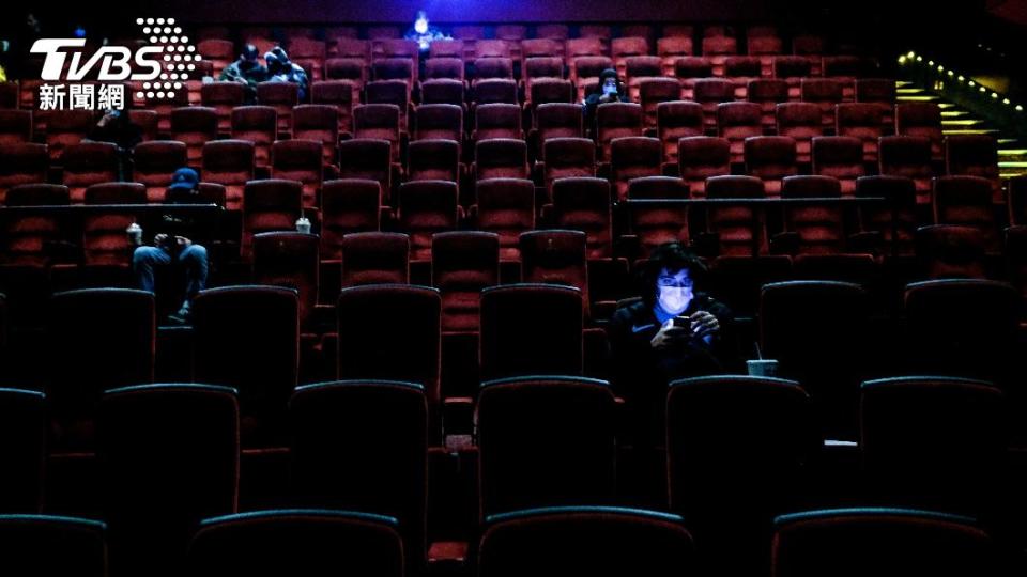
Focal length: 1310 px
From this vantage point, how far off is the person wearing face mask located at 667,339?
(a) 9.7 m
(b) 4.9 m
(b)

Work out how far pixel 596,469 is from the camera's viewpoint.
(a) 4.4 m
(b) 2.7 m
(a)

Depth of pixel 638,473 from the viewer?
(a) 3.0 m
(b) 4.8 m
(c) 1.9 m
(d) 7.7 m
(b)

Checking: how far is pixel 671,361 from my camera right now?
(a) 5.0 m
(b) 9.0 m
(a)

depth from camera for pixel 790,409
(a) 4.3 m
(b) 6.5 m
(a)

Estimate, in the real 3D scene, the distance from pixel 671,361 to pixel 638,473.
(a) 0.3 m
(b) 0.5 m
(b)

